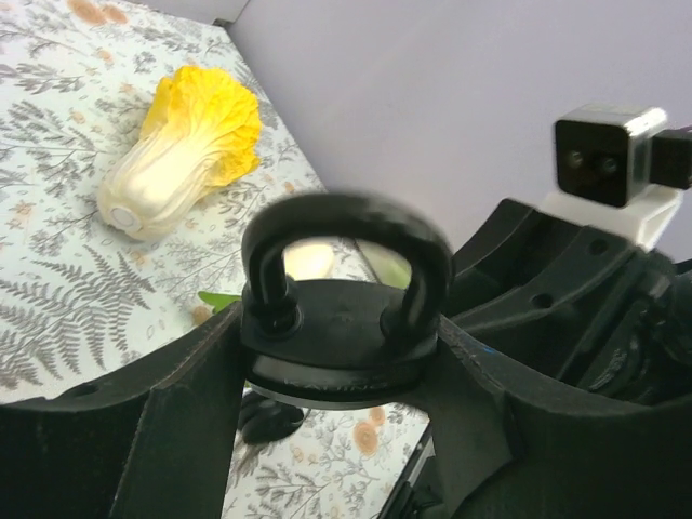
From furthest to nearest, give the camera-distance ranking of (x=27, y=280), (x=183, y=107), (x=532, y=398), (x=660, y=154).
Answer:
(x=183, y=107) → (x=27, y=280) → (x=660, y=154) → (x=532, y=398)

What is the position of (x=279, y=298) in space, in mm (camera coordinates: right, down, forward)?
(-14, 9, 105)

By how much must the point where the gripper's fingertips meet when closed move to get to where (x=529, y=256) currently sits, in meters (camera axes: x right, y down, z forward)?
(0.095, -0.021, 0.057)

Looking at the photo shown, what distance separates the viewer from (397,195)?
0.681 meters

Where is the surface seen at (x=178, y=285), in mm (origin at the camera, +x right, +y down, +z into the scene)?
(-155, 22, 415)

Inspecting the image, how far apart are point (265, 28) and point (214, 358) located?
753 millimetres

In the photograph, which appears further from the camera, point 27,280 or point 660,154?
point 27,280

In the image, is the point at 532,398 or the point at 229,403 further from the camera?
the point at 229,403

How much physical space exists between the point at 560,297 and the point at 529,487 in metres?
0.118

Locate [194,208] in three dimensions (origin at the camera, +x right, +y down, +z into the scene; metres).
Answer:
(-0.162, -0.062, 0.477)

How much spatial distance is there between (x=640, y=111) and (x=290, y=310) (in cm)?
17.9

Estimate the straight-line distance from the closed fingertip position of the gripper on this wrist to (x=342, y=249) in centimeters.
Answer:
50.3

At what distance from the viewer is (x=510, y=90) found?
566 millimetres

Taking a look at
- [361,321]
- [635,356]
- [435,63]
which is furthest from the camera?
[435,63]

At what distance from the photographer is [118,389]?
7.5 centimetres

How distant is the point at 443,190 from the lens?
2.111ft

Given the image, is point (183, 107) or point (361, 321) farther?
point (183, 107)

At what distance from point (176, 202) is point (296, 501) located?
0.297 metres

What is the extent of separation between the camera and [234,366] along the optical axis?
12.7 cm

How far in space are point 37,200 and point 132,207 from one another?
8.1 cm

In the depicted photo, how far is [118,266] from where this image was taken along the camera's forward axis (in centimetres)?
37.9

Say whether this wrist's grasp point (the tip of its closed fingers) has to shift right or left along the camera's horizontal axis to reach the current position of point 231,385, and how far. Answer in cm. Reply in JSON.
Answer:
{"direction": "left", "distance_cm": 3.0}

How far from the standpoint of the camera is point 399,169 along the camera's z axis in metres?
0.668

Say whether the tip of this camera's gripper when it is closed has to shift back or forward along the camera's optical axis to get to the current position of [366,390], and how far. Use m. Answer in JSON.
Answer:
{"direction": "back", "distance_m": 0.036}

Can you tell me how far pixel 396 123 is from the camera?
0.653 meters

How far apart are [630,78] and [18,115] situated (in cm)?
65.6

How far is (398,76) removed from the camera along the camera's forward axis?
63.3 centimetres
